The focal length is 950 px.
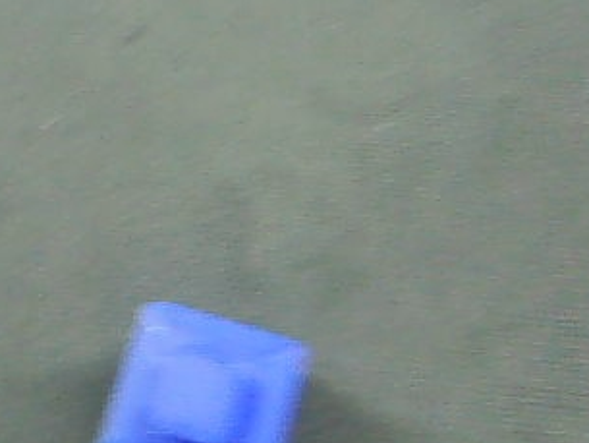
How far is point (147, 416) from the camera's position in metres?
0.255

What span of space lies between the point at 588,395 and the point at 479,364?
37 millimetres

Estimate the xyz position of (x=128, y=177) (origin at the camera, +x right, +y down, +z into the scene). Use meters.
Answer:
(-0.063, -0.017, 0.357)

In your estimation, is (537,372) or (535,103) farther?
(535,103)

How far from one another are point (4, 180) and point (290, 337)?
123 millimetres

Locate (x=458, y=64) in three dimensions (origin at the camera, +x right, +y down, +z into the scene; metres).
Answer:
(0.063, -0.060, 0.368)

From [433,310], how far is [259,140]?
9.0 cm

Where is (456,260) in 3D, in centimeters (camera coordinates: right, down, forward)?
(5.8, 1.4, 34.7)

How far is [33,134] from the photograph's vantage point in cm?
36.3

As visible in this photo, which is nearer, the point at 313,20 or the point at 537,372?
the point at 537,372

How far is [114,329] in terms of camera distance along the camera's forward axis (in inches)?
13.45

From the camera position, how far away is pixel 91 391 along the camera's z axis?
1.103ft

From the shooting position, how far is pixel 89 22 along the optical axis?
0.376 m

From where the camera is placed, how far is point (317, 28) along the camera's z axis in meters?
0.373

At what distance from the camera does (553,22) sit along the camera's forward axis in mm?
372

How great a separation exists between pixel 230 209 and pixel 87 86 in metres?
0.076

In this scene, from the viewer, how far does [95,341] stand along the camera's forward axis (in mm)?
341

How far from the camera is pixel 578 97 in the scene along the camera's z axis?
36.3cm

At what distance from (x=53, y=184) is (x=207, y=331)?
0.124m

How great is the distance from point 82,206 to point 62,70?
2.24 inches
